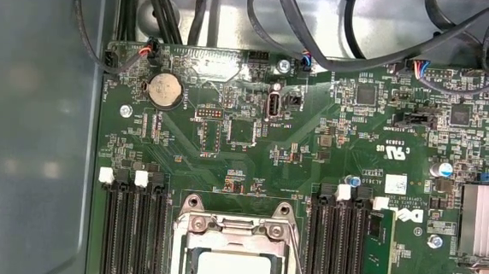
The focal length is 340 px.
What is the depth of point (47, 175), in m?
0.159
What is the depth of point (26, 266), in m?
0.148
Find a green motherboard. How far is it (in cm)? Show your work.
Location: (244, 131)
Endpoints: (91, 204), (461, 206)
Size in pixels = √((461 - 91)² + (206 - 204)²) = 370 px
Real size ≈ 22.5 cm
Distance = focal length × real size / size in pixels = 340 × 22.5 / 370 = 20.7 cm
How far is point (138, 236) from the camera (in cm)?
20.5
